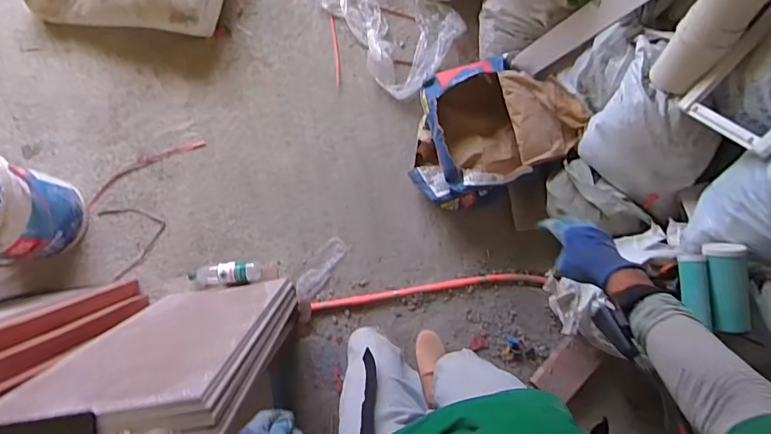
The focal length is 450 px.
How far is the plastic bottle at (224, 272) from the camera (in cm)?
137.1
